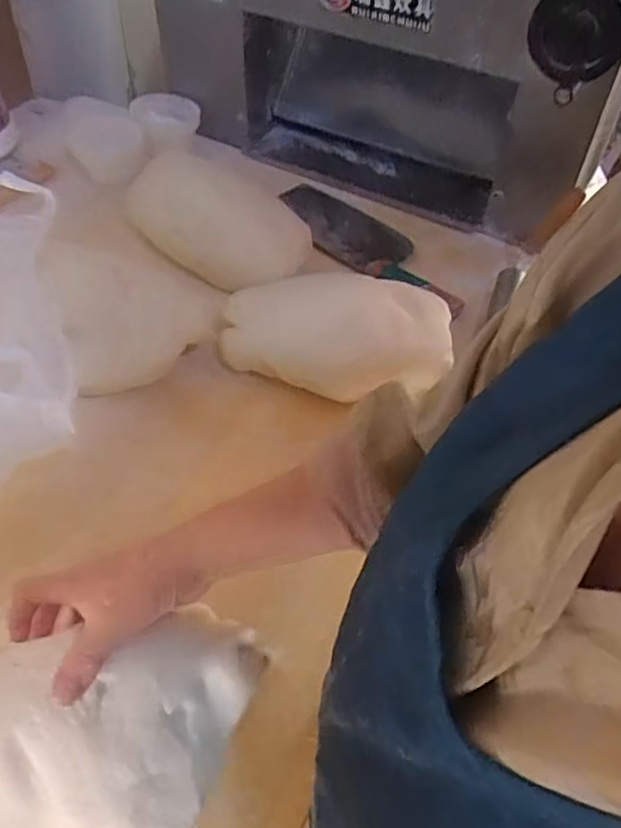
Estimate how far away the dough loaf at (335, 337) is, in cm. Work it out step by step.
Endpoints: (222, 313), (453, 359)
True span ≈ 24.1 cm
Span in pixels = √((453 − 222)² + (359 − 313)²) = 236 px
Focal length ≈ 680 px
Depth = focal length × true span ÷ span in pixels = 680 × 24.1 ÷ 236 = 69.4 cm
